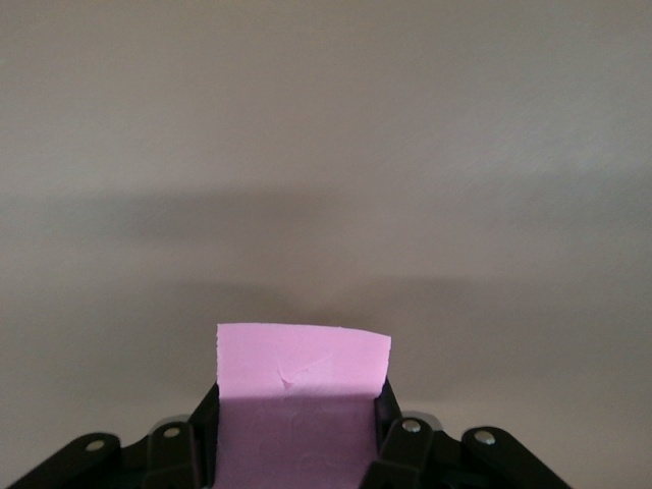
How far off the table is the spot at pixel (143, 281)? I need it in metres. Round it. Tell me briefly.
Measured up from the table, the spot at pixel (143, 281) is at 0.00 m.
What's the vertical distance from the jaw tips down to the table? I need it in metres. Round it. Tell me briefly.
The tool tip's height over the table is 0.09 m.
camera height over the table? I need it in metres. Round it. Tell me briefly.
The lens's height over the table is 0.24 m.
